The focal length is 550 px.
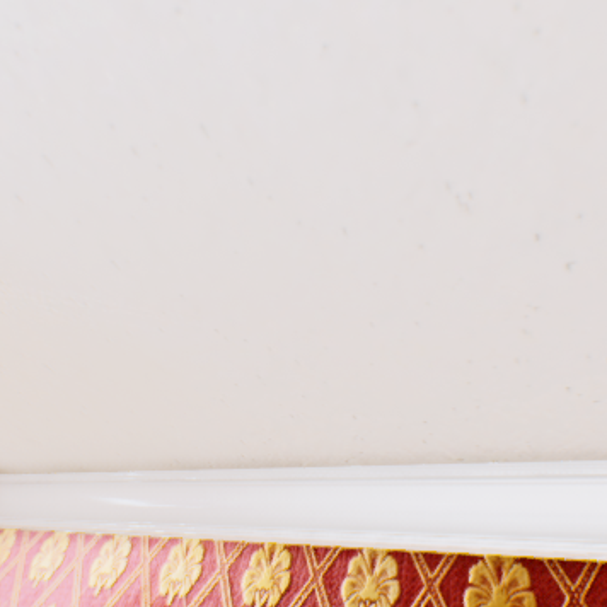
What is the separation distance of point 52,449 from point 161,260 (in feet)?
4.48

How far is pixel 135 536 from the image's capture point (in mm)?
2063

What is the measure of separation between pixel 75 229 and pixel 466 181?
0.84 m

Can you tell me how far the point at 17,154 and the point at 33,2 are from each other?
1.06 feet

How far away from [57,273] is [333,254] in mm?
721

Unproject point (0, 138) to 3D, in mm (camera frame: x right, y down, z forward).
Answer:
(-607, -324, 1104)

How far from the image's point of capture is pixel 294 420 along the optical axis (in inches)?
63.3

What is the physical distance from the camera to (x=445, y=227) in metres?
1.02

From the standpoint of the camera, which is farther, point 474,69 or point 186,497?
point 186,497

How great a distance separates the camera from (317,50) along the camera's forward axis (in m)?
0.86

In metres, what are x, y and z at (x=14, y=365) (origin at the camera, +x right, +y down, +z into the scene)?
(-0.95, 0.21, 1.75)

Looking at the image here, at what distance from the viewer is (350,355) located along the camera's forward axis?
1.34 m

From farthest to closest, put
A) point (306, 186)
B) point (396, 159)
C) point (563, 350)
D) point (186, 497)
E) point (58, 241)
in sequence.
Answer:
point (186, 497), point (58, 241), point (563, 350), point (306, 186), point (396, 159)

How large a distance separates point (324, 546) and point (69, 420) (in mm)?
1025

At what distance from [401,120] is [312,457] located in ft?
3.82

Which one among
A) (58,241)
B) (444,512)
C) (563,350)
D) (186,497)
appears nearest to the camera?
(563,350)

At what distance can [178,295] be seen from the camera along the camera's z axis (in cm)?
132

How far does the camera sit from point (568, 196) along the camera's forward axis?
36.7 inches

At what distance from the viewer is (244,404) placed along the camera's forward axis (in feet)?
5.27

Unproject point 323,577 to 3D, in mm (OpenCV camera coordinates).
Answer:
(59, 850, 1624)

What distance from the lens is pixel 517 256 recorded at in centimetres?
103

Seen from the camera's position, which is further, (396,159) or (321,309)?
(321,309)
